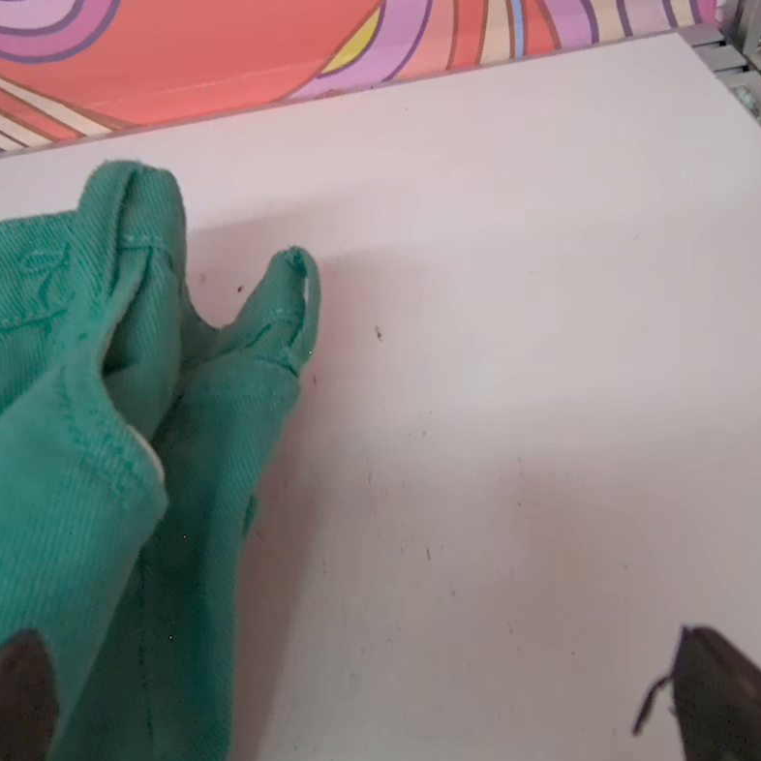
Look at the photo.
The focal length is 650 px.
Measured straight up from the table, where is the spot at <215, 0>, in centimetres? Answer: The spot at <215, 0> is 5.1 cm above the table.
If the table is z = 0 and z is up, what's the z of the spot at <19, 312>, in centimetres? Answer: Relative to the table, the height of the spot at <19, 312> is 7.0 cm.
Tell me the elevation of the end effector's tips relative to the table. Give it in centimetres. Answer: The fingertips are 10.8 cm off the table.
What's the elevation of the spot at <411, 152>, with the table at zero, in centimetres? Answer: The spot at <411, 152> is 0.0 cm above the table.
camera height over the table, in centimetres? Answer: The lens's height over the table is 21.1 cm.
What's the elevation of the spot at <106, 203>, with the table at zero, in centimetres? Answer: Relative to the table, the height of the spot at <106, 203> is 9.8 cm.
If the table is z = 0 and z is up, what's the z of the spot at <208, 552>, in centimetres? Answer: The spot at <208, 552> is 5.0 cm above the table.
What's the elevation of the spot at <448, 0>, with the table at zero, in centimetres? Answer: Measured up from the table, the spot at <448, 0> is at 2.7 cm.
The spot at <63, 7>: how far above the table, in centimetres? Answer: The spot at <63, 7> is 6.3 cm above the table.
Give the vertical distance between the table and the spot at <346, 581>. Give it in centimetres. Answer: Relative to the table, the height of the spot at <346, 581> is 0.0 cm.
